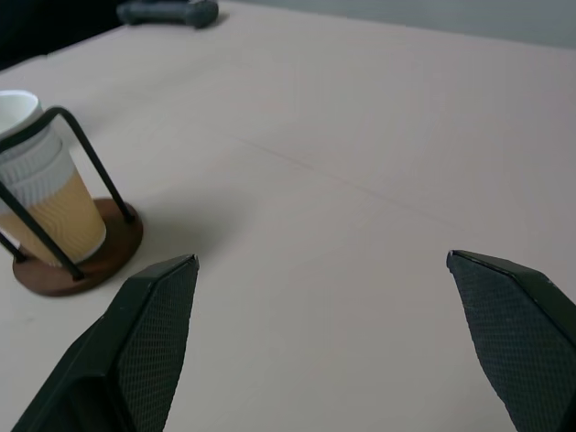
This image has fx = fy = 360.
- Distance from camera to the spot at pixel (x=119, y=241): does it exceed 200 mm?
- yes
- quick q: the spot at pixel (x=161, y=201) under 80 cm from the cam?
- yes
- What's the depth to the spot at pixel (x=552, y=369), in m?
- The camera is 0.064 m from the spot at pixel (x=552, y=369).
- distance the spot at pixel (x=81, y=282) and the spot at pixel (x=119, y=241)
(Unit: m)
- It comes to 0.042 m.
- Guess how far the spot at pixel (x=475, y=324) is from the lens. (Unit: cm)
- Around 8.9 cm.
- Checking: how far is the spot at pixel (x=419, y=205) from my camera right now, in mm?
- 290 mm from the camera.
